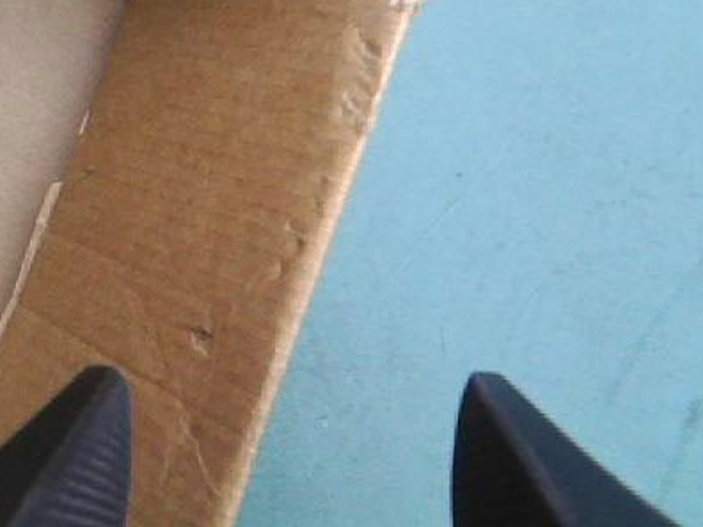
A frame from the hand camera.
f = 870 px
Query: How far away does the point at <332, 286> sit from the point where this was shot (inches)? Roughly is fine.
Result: 11 inches
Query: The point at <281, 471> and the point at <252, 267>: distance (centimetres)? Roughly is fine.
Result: 12 centimetres
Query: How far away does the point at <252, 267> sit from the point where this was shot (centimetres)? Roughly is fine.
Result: 18 centimetres
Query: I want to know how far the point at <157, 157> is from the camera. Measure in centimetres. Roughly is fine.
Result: 21 centimetres
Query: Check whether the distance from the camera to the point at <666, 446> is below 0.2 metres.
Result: nope
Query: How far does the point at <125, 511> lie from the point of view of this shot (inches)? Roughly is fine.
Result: 5 inches
